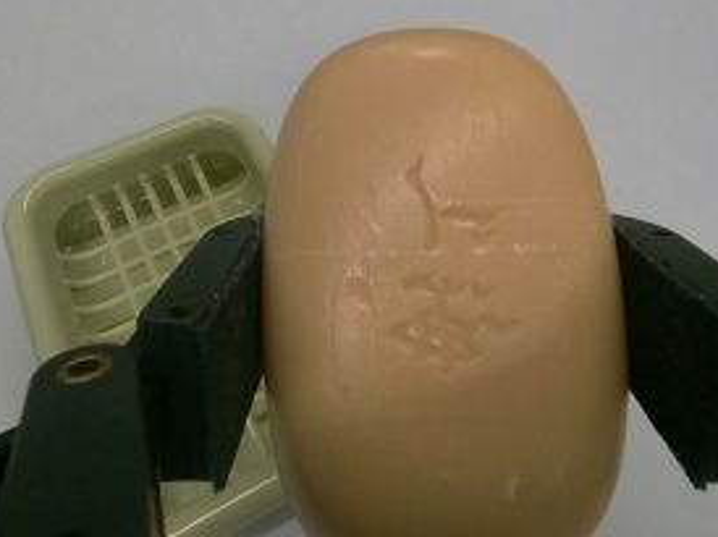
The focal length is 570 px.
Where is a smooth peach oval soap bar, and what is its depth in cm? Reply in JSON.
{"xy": [446, 333], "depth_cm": 7.3}
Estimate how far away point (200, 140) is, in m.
0.192
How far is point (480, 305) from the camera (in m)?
0.074
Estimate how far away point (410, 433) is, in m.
0.071
